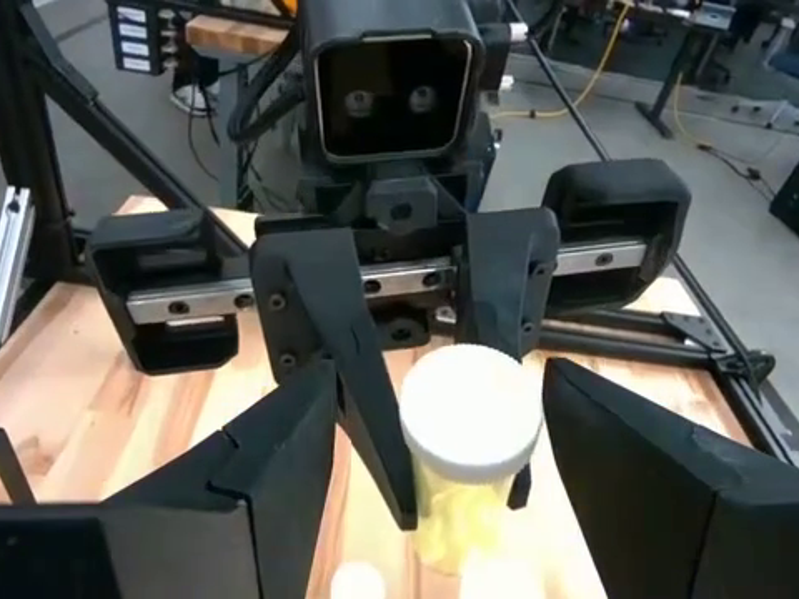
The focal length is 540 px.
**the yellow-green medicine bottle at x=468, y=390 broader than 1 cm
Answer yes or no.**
Yes.

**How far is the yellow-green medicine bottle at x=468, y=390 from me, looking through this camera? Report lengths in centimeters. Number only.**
9.8

